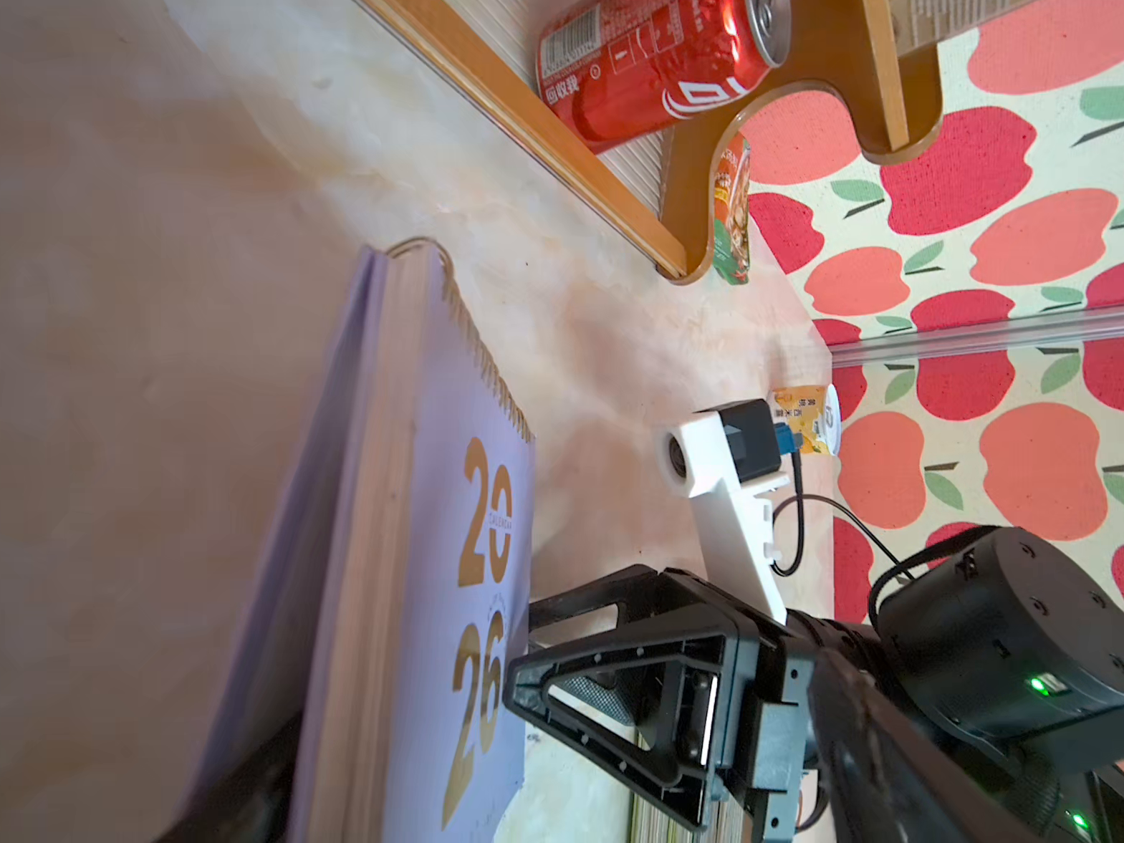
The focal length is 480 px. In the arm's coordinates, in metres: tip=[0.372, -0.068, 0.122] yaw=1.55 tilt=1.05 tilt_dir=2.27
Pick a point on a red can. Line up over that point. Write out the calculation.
Red can: pixel (656, 50)
Where the gripper would land: (482, 644)
Gap right in the picture ~ 0.085 m
Gap up in the picture ~ 0.208 m
Picture right, in the arm's axes = (cos(yaw), sin(yaw)) = (cos(1.55), sin(1.55)) = (0.021, 1.000)
Picture up, in the arm's axes = (-sin(yaw), cos(yaw)) = (-1.000, 0.021)
Move = gap right * picture right + gap up * picture up = 0.085 * (0.021, 1.000) + 0.208 * (-1.000, 0.021) = (-0.206, 0.089) m
Goal = tip + move = (0.372, -0.068) + (-0.206, 0.089) = (0.166, 0.021) m
Distance to move = sqrt((-0.206)**2 + 0.089**2) = 0.224 m
Lined up before moving (within 0.02 m)? 0.224 >= 0.02, so no
